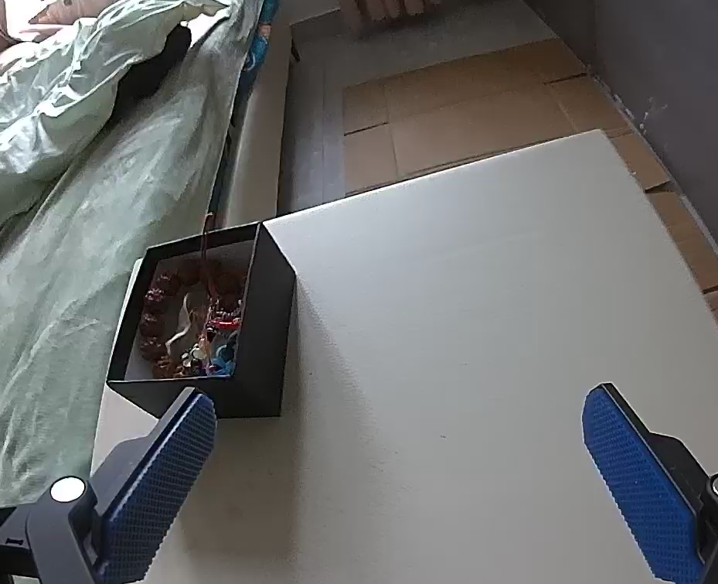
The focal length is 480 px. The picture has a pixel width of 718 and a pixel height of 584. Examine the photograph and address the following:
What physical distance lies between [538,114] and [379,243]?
0.897 metres

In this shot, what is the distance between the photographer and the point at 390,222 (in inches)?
14.28

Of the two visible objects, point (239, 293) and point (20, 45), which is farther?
point (20, 45)

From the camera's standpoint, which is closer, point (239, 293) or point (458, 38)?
point (239, 293)

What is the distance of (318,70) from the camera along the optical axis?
149.8cm

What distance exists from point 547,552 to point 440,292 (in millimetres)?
178

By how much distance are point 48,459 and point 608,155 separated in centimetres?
53.6

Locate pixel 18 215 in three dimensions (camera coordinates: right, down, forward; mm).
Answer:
(-569, -113, 633)

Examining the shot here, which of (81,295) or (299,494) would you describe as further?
(81,295)

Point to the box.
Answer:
[234, 336]

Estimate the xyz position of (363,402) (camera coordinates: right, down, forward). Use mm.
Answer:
(2, 68, 286)

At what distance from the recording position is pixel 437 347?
29.1 centimetres

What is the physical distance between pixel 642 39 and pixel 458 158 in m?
0.499

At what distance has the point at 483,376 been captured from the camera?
27.0cm

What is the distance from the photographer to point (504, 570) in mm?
204

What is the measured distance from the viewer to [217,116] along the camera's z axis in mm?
761

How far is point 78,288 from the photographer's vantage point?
1.493 ft

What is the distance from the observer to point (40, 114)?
2.134ft
